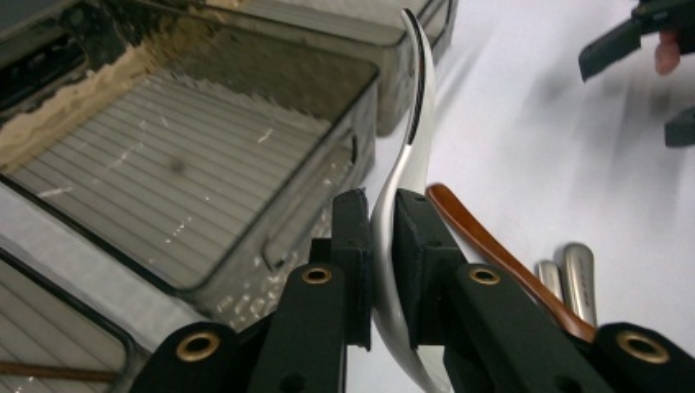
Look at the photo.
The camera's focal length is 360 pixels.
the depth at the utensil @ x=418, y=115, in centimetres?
I'd estimate 12.8 centimetres.
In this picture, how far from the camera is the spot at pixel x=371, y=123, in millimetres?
I'd estimate 215 millimetres.
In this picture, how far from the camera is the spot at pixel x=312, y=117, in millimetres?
Maybe 265 millimetres.
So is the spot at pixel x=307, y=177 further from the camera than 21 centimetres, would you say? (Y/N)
N.
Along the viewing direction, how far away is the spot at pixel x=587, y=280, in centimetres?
The camera is 19.1 centimetres from the spot at pixel x=587, y=280.
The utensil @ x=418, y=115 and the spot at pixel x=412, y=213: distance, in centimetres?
Around 5.3 centimetres, point to point.
